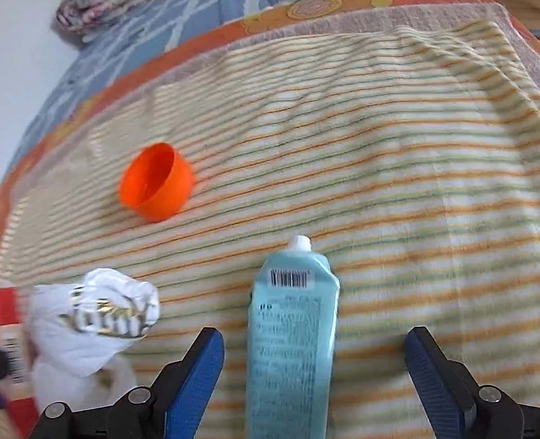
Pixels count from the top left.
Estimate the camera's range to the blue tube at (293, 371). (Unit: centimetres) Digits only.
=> 11.2
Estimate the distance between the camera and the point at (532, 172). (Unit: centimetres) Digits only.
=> 11.4
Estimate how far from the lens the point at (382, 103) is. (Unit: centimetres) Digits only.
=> 16.4
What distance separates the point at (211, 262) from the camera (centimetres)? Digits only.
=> 16.0
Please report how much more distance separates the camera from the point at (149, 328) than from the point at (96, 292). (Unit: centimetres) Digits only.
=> 3.3
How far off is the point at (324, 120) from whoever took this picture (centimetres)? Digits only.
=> 17.3
